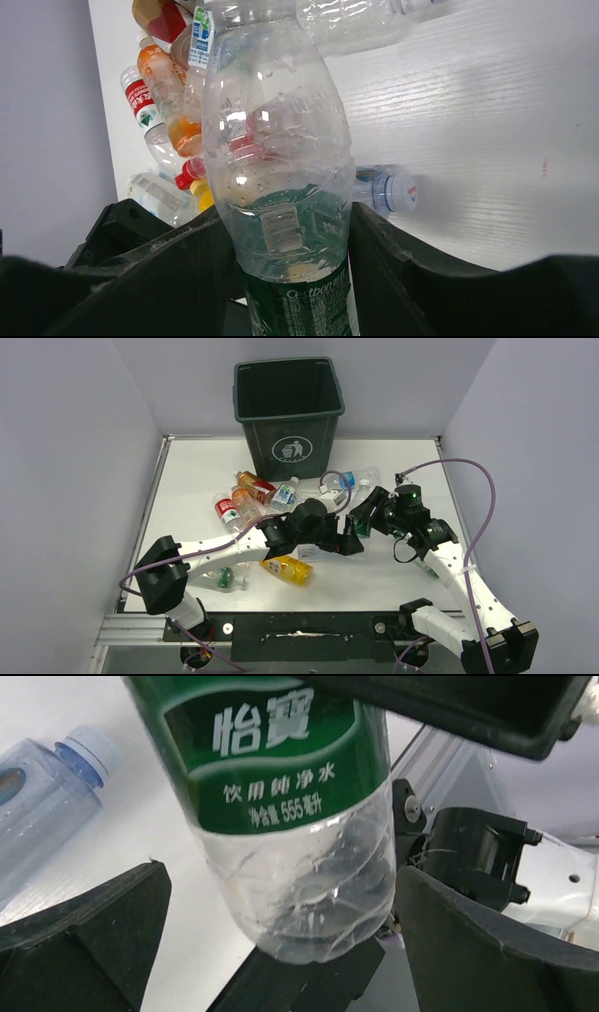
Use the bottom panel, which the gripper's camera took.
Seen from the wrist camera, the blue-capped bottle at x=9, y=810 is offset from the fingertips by 158 mm to the left.
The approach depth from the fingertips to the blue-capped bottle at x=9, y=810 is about 75 mm.
